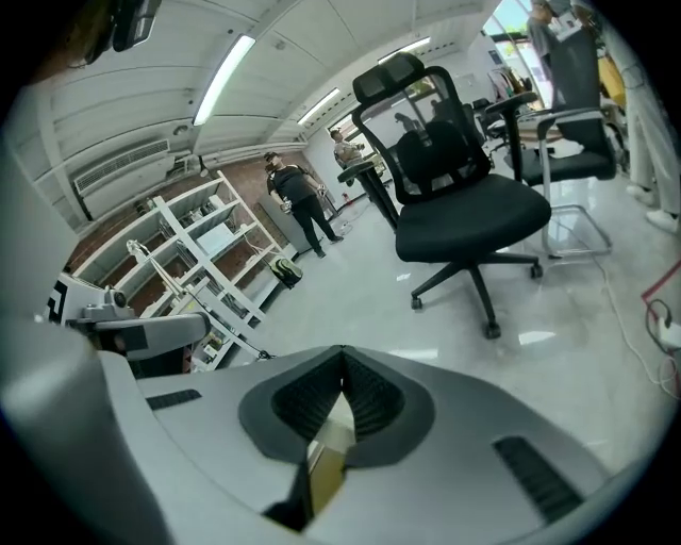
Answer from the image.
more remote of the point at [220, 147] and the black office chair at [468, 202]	The point at [220, 147].
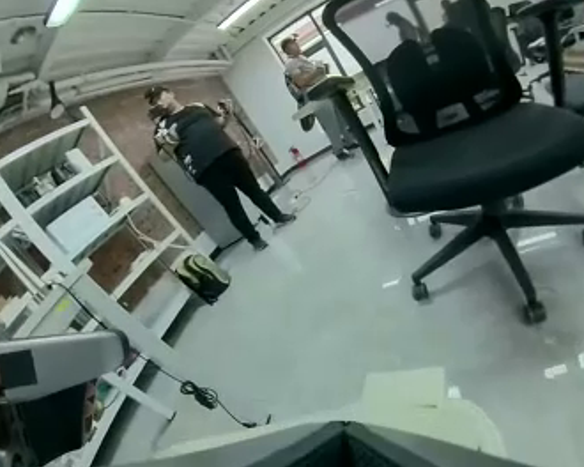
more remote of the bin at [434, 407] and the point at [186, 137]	The point at [186, 137].
